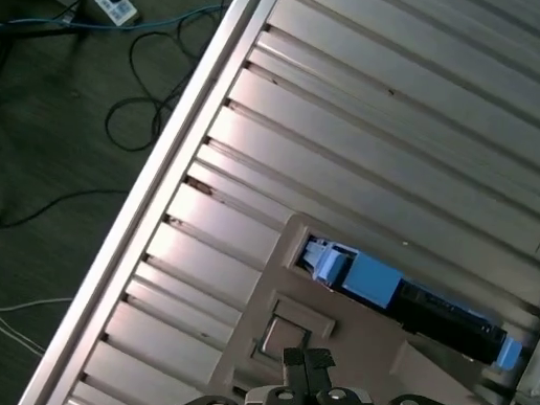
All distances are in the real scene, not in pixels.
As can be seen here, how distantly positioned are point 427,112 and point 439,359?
0.23 m

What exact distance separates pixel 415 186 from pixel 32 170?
3.838 ft

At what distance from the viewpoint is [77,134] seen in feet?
4.00

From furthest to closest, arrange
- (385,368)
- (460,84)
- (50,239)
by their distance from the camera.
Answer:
(50,239)
(460,84)
(385,368)

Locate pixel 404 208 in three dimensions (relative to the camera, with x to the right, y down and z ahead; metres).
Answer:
(0.124, 0.006, 0.381)

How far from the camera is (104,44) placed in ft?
4.04

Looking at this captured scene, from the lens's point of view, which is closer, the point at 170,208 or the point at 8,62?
the point at 170,208

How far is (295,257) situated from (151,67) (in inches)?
42.13

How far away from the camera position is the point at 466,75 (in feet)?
1.28

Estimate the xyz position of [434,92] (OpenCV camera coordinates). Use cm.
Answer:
(15.5, -10.3, 38.8)

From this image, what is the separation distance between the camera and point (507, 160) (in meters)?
0.39

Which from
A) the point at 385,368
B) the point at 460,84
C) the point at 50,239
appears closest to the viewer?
the point at 385,368

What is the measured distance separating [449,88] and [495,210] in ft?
0.40

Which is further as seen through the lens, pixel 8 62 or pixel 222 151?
pixel 8 62

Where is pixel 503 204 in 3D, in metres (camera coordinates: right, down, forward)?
(0.219, 0.002, 0.383)

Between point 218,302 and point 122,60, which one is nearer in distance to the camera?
point 218,302

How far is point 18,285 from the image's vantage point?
3.923ft

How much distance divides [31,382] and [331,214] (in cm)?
30.7

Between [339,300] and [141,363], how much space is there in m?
0.19

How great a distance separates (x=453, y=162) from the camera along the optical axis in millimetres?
384

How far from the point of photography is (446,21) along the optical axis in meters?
0.39

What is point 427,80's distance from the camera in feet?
1.27

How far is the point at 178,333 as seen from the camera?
1.223 feet
